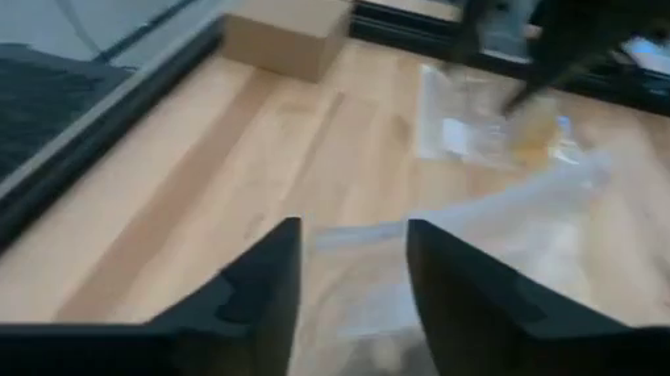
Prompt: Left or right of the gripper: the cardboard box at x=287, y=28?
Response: Left

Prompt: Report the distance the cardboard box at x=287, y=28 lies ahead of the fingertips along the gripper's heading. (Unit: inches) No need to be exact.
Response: 13in

